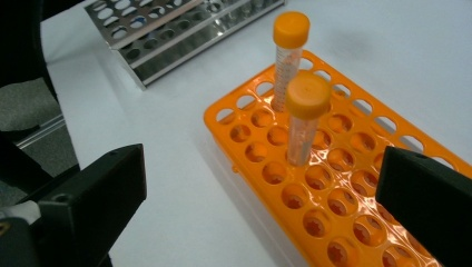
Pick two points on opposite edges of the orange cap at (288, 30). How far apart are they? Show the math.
Actual span: about 1.9 cm
Edges: (274, 30), (308, 30)
Apparent span = 308 - 274 = 34 px
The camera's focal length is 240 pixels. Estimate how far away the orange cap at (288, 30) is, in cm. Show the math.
Depth = focal length * actual span / apparent span = 240 * 1.9 / 34 = 13.4 cm
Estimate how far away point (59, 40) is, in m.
0.40
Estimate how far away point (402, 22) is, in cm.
30.1
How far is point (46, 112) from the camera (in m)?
1.28
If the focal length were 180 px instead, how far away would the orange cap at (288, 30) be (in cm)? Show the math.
Depth = focal length * actual span / apparent span = 180 * 1.9 / 34 = 10.1 cm
